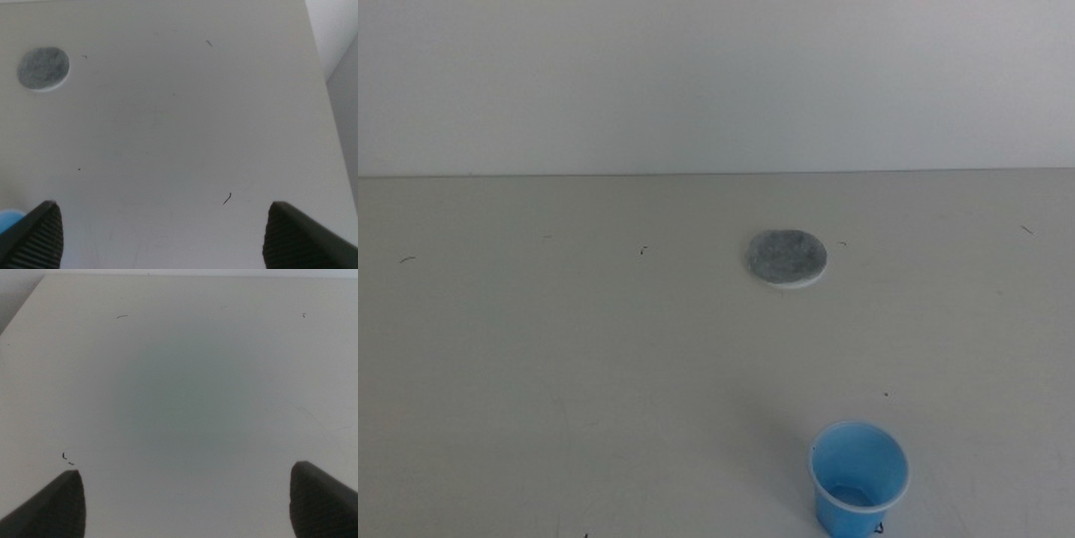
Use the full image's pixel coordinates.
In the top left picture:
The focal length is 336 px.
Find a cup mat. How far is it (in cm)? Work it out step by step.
Location: (43, 68)
Endpoints: (17, 69), (68, 69)
Span in pixels = 68 - 17 = 51 px
Real span ≈ 9.2 cm
Depth = focal length * real span / span in pixels = 336 * 9.2 / 51 = 60.6 cm
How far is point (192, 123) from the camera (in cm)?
49.7
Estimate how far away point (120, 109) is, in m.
0.52
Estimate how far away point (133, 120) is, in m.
0.51
